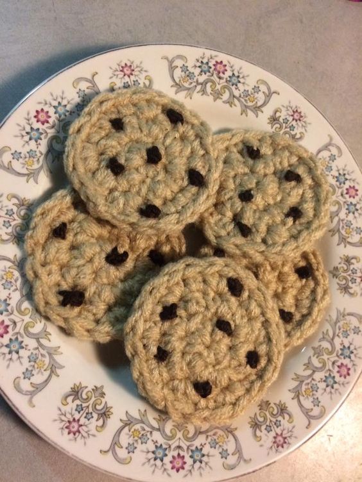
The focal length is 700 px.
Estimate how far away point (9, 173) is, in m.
0.304
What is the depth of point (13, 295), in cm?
29.8
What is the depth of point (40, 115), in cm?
31.0
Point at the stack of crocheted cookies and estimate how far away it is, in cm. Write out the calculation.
Position in the image: (146, 260)
Edge pixels: (90, 104), (267, 386)
Size in the image = sqrt((267 - 90)^2 + (386 - 104)^2) = 333 px
Physical size ≈ 14.3 cm
Depth = focal length * physical size / size in the image = 700 * 14.3 / 333 = 30.1 cm
